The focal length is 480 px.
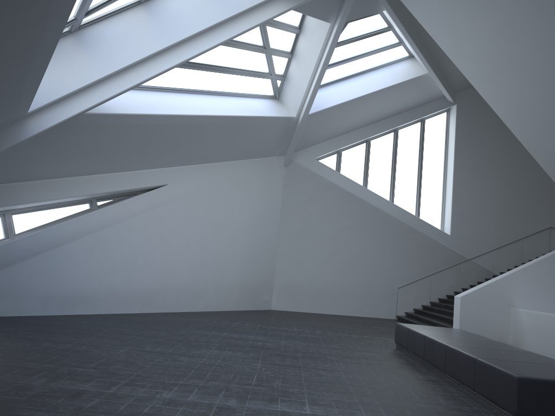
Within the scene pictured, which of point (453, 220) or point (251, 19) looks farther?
point (453, 220)

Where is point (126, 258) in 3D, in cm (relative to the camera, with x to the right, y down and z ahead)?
(-393, 132, 1253)

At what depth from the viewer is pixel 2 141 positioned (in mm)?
9115

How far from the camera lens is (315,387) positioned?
635 centimetres

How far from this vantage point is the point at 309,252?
18.9 meters

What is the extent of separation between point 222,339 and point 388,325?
8.62m

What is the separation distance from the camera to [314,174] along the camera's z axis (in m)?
19.3

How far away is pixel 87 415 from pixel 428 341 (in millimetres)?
6056

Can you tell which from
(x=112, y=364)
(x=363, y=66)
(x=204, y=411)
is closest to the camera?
(x=204, y=411)

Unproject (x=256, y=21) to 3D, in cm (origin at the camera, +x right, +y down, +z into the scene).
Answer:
(-49, -440, 1137)

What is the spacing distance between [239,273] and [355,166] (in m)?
7.29

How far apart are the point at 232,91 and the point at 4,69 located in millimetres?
9981

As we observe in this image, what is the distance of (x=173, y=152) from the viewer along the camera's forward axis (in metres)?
13.6

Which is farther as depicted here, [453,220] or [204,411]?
[453,220]

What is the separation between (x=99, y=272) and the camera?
11.8 m

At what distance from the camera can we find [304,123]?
17.9 m

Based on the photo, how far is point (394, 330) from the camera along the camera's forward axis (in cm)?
1486

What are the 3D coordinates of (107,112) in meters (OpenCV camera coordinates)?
(-3.83, -2.14, 10.80)

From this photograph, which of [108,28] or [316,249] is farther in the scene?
[316,249]

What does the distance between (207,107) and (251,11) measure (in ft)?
10.9

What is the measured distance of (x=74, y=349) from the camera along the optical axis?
725 centimetres

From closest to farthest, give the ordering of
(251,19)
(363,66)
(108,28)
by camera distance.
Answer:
(108,28) < (251,19) < (363,66)

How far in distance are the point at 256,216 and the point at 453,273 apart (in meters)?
9.16
